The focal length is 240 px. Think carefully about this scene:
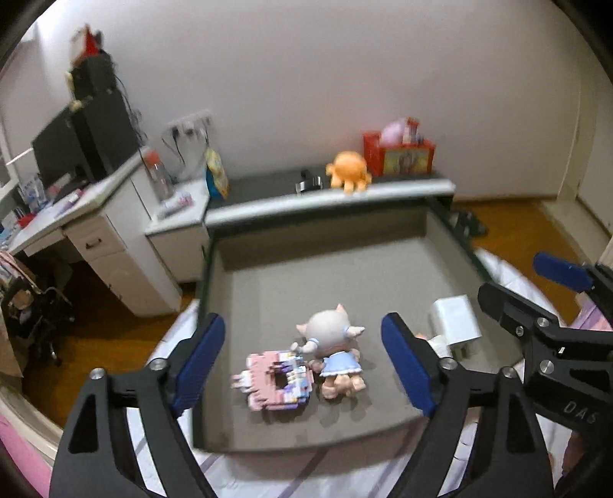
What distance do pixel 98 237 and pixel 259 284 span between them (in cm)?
85.1

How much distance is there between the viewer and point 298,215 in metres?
0.271

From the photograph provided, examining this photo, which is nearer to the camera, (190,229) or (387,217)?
(387,217)

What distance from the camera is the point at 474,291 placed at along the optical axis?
0.628 feet

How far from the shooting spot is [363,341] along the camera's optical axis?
0.684 feet

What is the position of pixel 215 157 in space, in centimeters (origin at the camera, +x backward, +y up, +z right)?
(-100.5, 45.1, -40.5)

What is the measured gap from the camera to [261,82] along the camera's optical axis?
0.851m

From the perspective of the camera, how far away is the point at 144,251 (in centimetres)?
87.2

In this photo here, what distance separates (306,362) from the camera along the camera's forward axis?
0.181 m

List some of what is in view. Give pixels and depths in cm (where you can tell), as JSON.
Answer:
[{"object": "orange plush octopus", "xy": [349, 172], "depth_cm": 92.0}, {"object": "white charger", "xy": [454, 320], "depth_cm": 18.4}, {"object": "white desk", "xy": [77, 215]}, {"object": "pink block toy", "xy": [274, 379], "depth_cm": 17.2}, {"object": "grey tray", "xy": [326, 276], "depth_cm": 27.0}, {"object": "small doll", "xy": [333, 353], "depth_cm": 17.7}]

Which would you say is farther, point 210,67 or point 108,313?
point 108,313

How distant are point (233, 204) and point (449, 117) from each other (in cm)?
129.5

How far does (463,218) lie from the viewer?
134.4cm

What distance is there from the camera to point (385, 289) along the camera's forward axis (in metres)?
0.249

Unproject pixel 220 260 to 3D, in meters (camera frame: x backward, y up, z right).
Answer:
(-0.277, -0.010, -0.098)

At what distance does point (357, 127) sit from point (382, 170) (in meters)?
0.270

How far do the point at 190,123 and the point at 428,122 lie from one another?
49.72 inches

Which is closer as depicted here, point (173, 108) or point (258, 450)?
point (258, 450)
